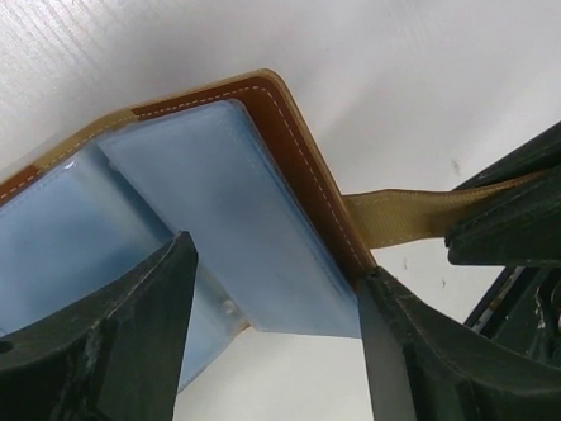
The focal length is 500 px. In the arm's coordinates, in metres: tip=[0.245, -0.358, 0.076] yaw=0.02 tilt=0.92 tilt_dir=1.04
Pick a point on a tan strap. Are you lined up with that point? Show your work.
Tan strap: at (389, 218)
Where the gripper would land if it went straight down: (262, 272)
Offset right in the picture ~ 0.020 m
Offset up in the picture ~ 0.019 m
Picture right, in the arm's axes = (cos(yaw), sin(yaw)) = (cos(0.02), sin(0.02)) = (1.000, 0.020)
Picture up, in the arm's axes = (-sin(yaw), cos(yaw)) = (-0.020, 1.000)
Move = offset right * picture right + offset up * picture up = 0.020 * (1.000, 0.020) + 0.019 * (-0.020, 1.000) = (0.020, 0.019) m
Target = tip + move = (0.245, -0.358) + (0.020, 0.019) = (0.265, -0.339) m
Length of the move = sqrt(0.020**2 + 0.019**2) = 0.028 m
Lined up (within 0.02 m)? 0.028 >= 0.02, so no
